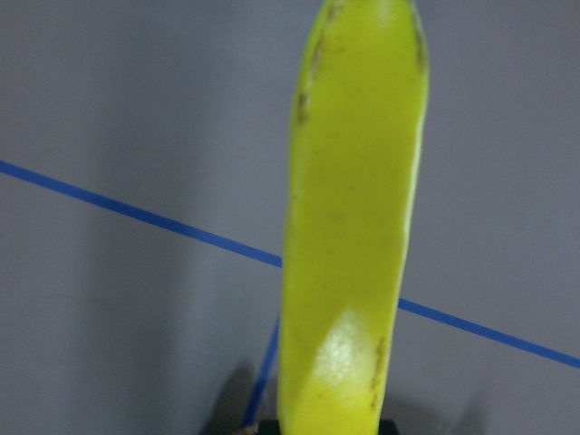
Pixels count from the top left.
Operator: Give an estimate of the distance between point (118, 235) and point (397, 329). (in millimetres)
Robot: ~283 millimetres
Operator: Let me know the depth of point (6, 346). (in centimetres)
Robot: ~38.4 centimetres
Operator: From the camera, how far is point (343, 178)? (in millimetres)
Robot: ~107 millimetres
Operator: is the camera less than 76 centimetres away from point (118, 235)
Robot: yes
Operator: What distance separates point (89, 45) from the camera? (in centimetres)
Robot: ~35.5 centimetres
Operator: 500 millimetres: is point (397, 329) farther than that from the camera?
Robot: no
